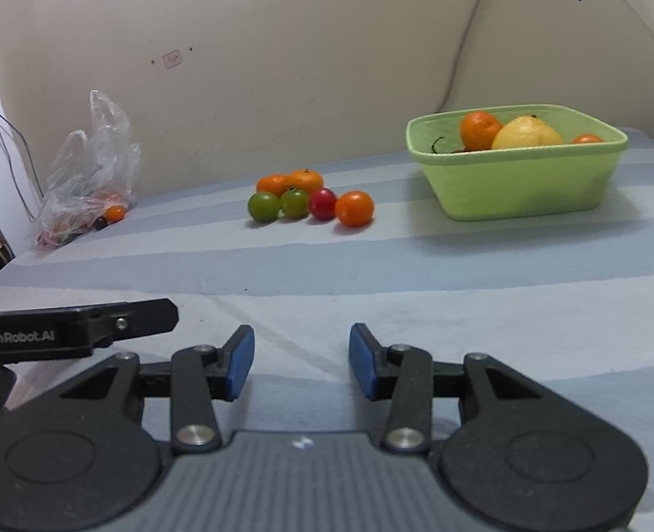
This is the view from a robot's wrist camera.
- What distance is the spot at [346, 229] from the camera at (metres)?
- Approximately 0.271 meters
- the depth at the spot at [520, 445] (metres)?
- Approximately 0.050 meters
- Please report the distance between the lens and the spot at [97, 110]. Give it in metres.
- Approximately 0.481 meters
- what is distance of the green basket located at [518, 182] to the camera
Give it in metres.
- Approximately 0.200 meters
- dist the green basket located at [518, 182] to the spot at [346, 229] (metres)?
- Approximately 0.133 meters
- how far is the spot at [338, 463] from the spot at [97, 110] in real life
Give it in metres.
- Approximately 0.661 meters
